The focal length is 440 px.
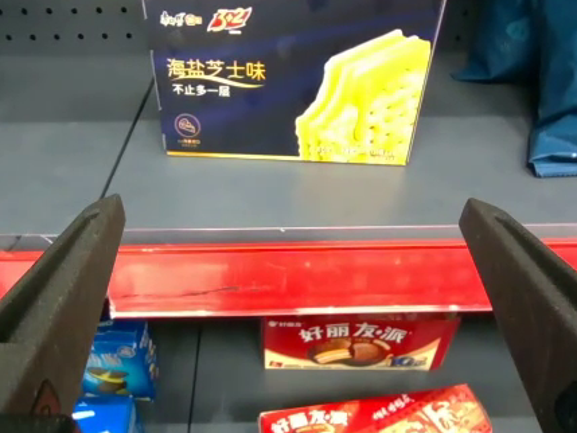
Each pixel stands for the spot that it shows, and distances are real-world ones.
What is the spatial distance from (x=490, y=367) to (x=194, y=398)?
0.448 meters

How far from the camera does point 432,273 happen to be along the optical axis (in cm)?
26.0

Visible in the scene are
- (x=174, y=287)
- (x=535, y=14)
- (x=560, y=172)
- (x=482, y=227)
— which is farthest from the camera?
(x=535, y=14)

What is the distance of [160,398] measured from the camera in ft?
2.024

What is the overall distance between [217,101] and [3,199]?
14.7cm

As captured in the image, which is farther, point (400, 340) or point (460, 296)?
point (400, 340)

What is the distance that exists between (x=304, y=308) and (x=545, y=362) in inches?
7.03

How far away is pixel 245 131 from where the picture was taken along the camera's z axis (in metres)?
0.297

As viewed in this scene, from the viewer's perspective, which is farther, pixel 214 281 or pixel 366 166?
pixel 366 166

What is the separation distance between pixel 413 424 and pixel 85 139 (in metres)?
0.447

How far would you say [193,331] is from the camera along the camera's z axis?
698mm

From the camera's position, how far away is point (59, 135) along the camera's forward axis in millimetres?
328

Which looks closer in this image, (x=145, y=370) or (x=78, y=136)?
(x=78, y=136)

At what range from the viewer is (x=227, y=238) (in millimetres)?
254

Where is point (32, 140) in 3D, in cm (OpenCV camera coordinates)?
(-19.3, -5.7, 32.1)

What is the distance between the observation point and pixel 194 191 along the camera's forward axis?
27.8cm

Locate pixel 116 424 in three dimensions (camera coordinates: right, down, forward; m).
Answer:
(-0.188, 0.227, 0.463)

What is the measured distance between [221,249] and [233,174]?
2.67 inches

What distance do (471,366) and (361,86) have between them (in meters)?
0.556

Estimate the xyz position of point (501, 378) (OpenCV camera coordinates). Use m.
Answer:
(0.317, 0.244, 0.668)

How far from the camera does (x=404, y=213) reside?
0.895ft

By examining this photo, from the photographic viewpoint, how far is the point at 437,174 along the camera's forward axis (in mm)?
311

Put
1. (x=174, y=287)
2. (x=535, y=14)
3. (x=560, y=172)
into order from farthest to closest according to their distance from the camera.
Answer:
1. (x=535, y=14)
2. (x=560, y=172)
3. (x=174, y=287)
